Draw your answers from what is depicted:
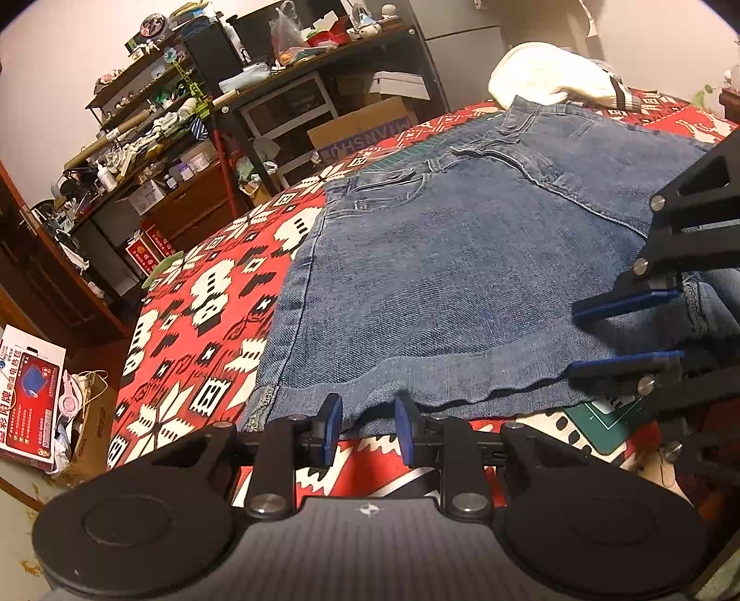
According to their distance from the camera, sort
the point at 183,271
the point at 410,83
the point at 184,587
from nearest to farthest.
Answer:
the point at 184,587
the point at 183,271
the point at 410,83

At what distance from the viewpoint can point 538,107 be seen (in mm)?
373

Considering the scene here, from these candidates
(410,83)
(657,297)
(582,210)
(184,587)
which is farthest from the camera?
(410,83)

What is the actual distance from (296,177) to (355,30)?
2.897 ft

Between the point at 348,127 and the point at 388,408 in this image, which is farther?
the point at 348,127

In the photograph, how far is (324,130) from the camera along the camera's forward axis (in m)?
1.417

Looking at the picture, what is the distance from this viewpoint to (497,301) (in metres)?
0.198

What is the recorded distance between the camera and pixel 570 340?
0.156 meters

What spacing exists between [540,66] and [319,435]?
635 millimetres

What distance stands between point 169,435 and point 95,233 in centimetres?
227.7

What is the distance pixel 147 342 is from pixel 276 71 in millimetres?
1450

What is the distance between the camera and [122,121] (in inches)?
51.34

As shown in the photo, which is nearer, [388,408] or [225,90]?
[388,408]

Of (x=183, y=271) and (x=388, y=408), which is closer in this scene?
(x=388, y=408)

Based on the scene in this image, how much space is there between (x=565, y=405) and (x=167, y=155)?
1842 millimetres

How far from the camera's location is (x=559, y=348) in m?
0.157

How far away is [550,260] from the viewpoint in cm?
20.2

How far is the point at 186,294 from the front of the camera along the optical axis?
0.401 m

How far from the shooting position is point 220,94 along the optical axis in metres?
1.184

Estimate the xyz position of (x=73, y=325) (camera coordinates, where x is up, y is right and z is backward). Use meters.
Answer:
(-0.015, -1.983, -1.665)

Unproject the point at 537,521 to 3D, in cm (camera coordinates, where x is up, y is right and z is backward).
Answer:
(-3.6, 3.0, -4.9)

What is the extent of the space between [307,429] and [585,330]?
144 mm

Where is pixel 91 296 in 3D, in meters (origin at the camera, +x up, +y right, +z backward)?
(0.144, -1.520, -1.421)
